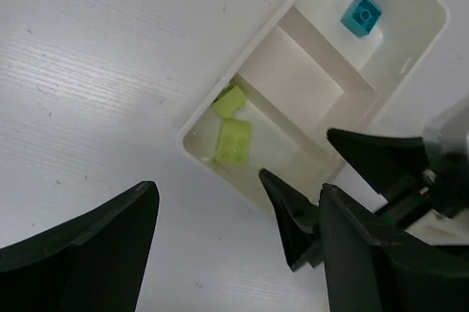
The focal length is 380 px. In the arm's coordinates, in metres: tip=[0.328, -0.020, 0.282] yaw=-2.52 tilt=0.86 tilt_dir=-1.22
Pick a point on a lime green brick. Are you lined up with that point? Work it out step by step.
Lime green brick: at (235, 133)
Spot straight below the gripper: (179, 155)
Offset right in the picture ~ 0.066 m
Offset up in the picture ~ 0.017 m
Picture right, in the arm's axes = (cos(yaw), sin(yaw)) = (cos(-2.52), sin(-2.52)) = (-0.813, -0.582)
Picture up, in the arm's axes = (-sin(yaw), cos(yaw)) = (0.582, -0.813)
Move = offset right * picture right + offset up * picture up = 0.066 * (-0.813, -0.582) + 0.017 * (0.582, -0.813) = (-0.044, -0.052) m
New position = tip + move = (0.328, -0.020) + (-0.044, -0.052) = (0.284, -0.072) m
Length of the move = sqrt((-0.044)**2 + (-0.052)**2) = 0.068 m
Lined up (within 0.02 m)? 0.068 >= 0.02, so no
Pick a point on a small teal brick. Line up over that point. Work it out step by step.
Small teal brick: at (364, 13)
Spot straight below the gripper: (179, 155)
Offset right in the picture ~ 0.220 m
Offset up in the picture ~ 0.156 m
Picture right, in the arm's axes = (cos(yaw), sin(yaw)) = (cos(-2.52), sin(-2.52)) = (-0.813, -0.582)
Picture up, in the arm's axes = (-sin(yaw), cos(yaw)) = (0.582, -0.813)
Move = offset right * picture right + offset up * picture up = 0.220 * (-0.813, -0.582) + 0.156 * (0.582, -0.813) = (-0.088, -0.255) m
New position = tip + move = (0.328, -0.020) + (-0.088, -0.255) = (0.240, -0.275) m
Length of the move = sqrt((-0.088)**2 + (-0.255)**2) = 0.270 m
Lined up before the move (within 0.02 m)? 0.270 >= 0.02, so no
